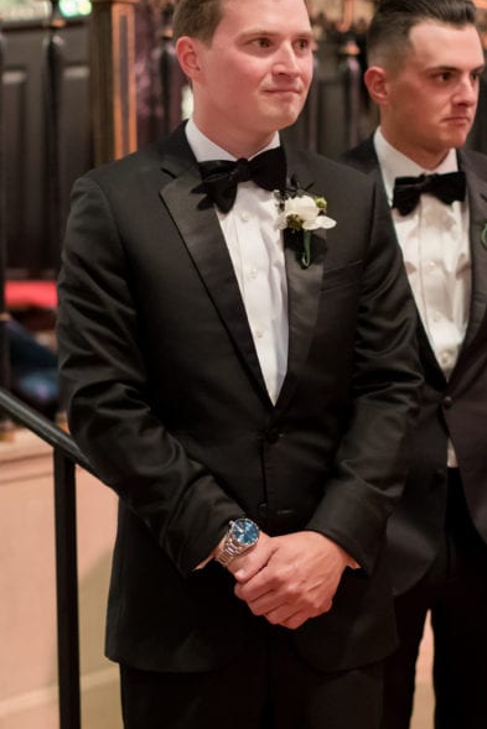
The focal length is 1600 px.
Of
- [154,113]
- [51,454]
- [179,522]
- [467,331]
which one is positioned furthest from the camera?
[154,113]

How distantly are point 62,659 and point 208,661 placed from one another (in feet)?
1.49

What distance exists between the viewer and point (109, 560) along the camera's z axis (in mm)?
3675

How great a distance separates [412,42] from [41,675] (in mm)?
1668

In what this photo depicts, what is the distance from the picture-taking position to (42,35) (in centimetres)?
639

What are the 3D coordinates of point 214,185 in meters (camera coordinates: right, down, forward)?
(-0.04, -0.24, 2.16)

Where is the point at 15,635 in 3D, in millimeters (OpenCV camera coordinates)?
(-494, 587, 3454)

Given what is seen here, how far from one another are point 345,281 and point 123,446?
15.5 inches

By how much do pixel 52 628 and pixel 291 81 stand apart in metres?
1.75

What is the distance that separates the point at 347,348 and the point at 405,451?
0.17 metres

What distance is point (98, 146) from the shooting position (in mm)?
3734

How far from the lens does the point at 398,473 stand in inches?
88.8

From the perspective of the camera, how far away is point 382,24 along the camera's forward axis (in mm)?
2695

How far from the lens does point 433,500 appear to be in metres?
2.61

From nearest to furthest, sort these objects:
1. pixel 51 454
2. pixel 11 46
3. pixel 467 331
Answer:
pixel 467 331 < pixel 51 454 < pixel 11 46

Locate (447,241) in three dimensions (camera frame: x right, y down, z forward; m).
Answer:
(0.34, -0.20, 2.65)

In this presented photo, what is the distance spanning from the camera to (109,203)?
2135 millimetres

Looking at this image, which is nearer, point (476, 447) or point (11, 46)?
point (476, 447)

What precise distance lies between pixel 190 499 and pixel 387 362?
39 centimetres

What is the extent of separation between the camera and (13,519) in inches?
136

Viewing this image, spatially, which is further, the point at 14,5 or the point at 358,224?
the point at 14,5

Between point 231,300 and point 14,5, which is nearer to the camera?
point 231,300

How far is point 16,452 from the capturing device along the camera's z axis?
11.4 ft
